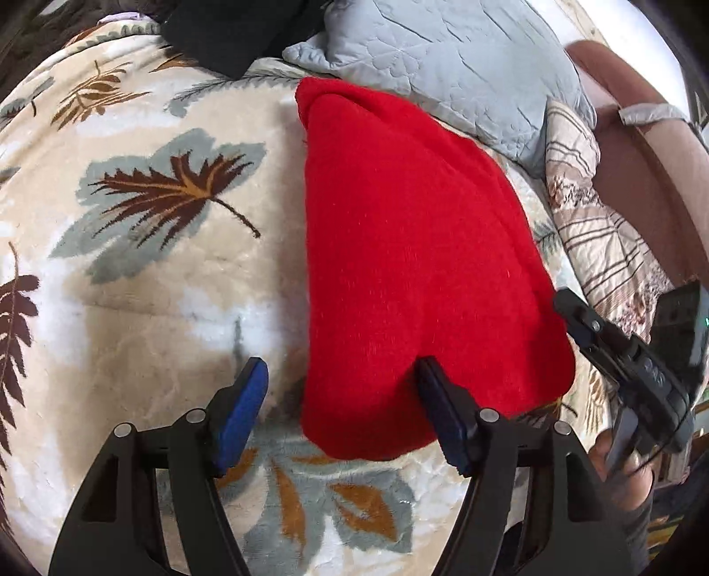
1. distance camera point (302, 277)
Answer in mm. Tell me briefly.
Roughly 159 millimeters.
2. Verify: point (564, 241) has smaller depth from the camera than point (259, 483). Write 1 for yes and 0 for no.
0
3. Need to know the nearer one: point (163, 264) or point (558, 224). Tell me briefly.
Point (163, 264) is closer to the camera.
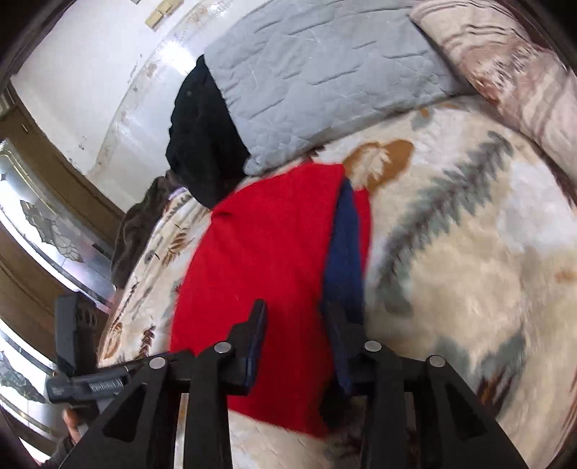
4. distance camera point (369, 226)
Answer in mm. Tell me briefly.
Roughly 188 millimeters.
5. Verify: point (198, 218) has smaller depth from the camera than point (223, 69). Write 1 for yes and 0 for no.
0
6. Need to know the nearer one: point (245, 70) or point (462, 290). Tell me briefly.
Point (462, 290) is closer to the camera.
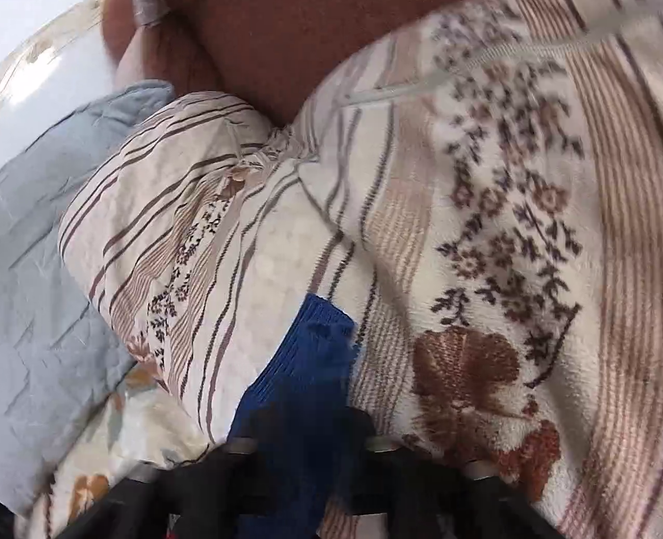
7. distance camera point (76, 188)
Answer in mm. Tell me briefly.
Roughly 293 millimeters.
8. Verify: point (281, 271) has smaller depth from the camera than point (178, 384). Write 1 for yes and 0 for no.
1
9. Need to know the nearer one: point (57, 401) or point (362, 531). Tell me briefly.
Point (362, 531) is closer to the camera.
